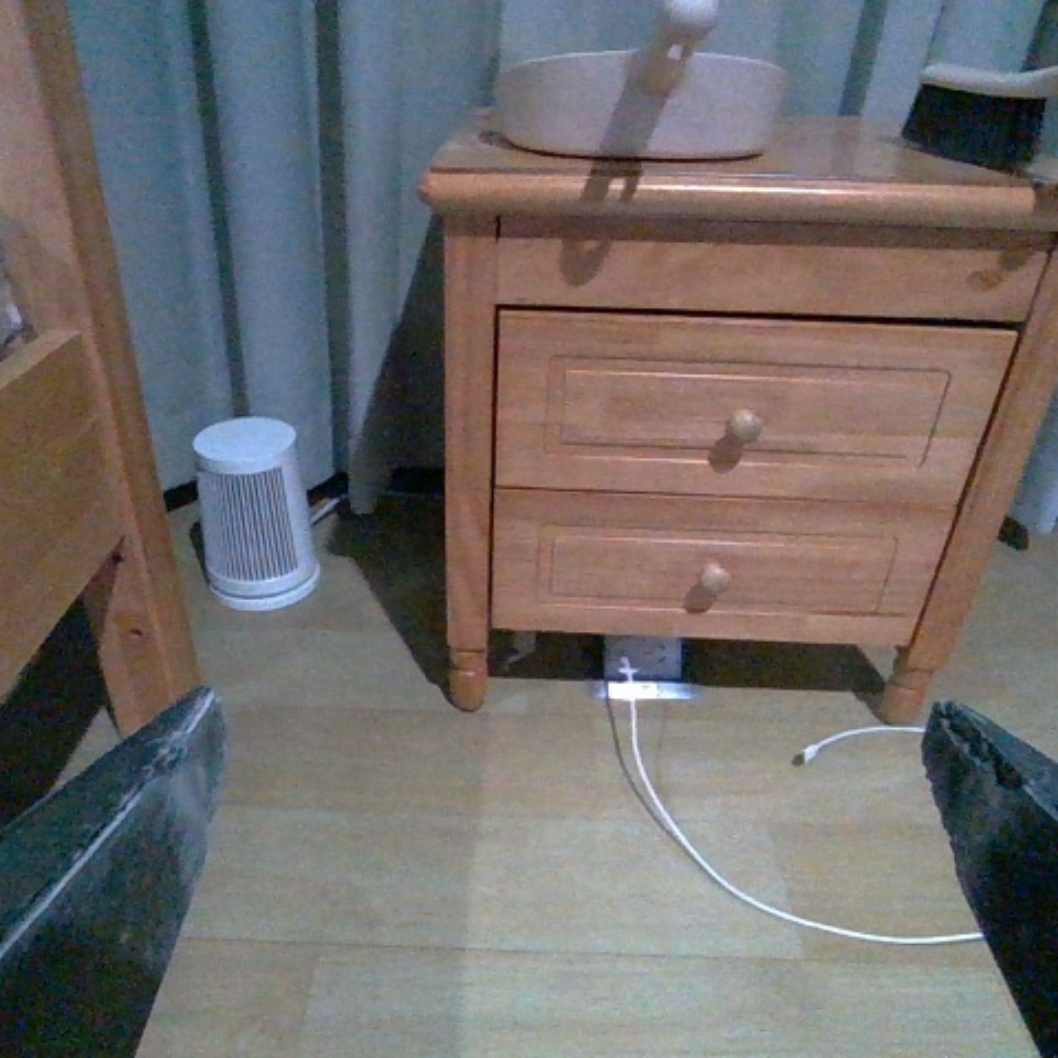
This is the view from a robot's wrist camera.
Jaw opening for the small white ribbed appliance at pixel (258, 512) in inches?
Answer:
~4.6 inches
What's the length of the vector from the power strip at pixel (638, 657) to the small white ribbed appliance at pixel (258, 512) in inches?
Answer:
~17.2 inches
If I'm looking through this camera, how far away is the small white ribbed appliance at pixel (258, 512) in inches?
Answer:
~38.1 inches
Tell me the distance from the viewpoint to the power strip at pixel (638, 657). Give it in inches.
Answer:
~35.5 inches
